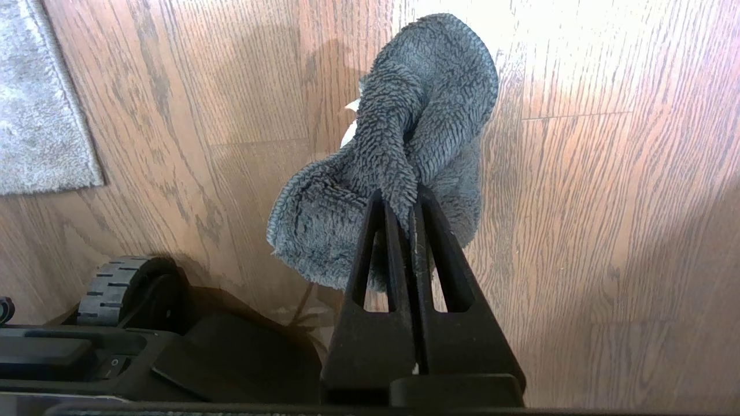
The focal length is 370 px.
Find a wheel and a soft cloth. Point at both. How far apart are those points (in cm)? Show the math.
Wheel: at (122, 279), depth ≈ 44.1 cm
Soft cloth: at (47, 153), depth ≈ 45.9 cm
Gap in the image plane ≈ 18.3 cm
Depth gap = 45.9 − 44.1 = 1.8 cm
Distance = √(gap in the image plane² + depth gap²) = √(18.3² + 1.8²) = 18.4 cm
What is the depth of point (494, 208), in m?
0.49
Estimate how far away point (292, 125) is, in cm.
45.3
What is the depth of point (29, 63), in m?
0.42
